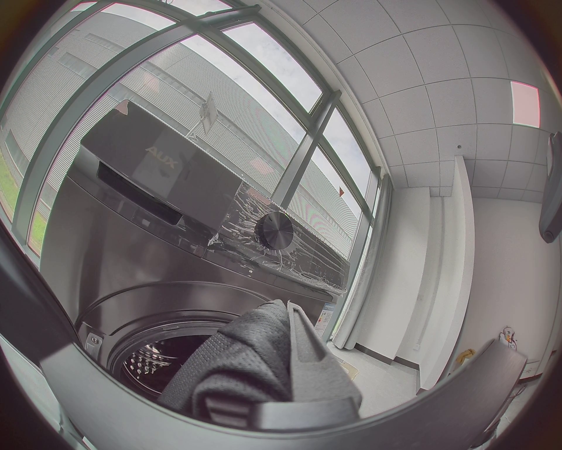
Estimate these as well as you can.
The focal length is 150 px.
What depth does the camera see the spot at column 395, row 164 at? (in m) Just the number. 2.09
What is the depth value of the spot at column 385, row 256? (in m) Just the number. 2.10
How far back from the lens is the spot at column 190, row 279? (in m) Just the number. 0.17
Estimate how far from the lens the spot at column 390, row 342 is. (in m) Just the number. 1.47
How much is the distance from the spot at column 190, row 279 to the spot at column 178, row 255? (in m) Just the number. 0.04
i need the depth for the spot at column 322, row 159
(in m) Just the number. 1.49
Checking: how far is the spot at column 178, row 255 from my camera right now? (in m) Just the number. 0.16
